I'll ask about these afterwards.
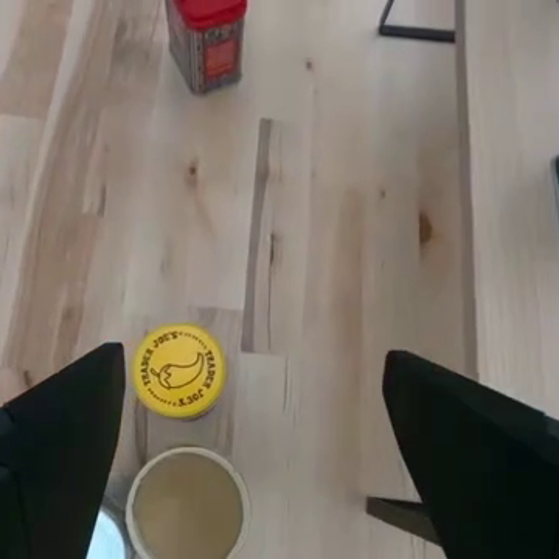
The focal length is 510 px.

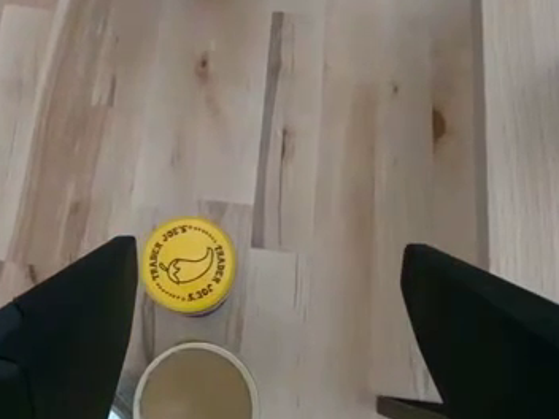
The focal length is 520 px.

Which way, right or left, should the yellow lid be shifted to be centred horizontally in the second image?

Right

